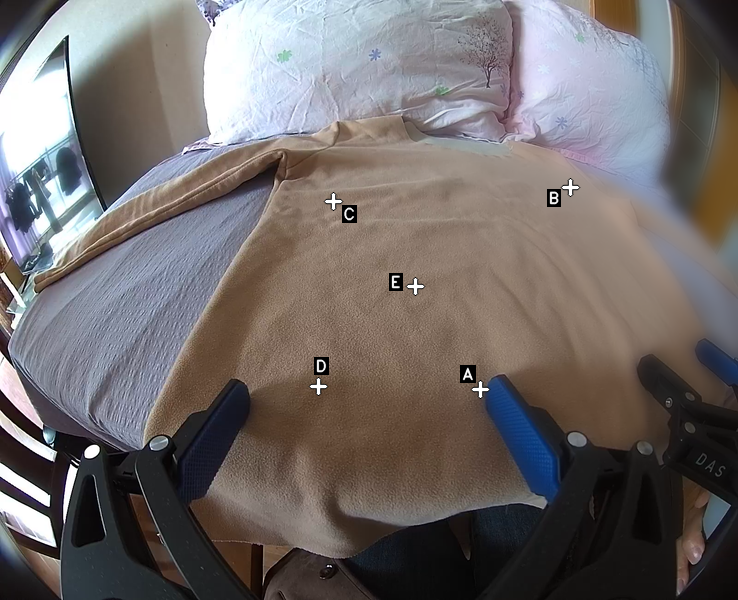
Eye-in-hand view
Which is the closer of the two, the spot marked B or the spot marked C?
spot marked C
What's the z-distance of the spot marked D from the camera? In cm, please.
11.4
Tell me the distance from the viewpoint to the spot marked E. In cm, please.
15.2
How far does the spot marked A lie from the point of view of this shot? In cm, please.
11.2
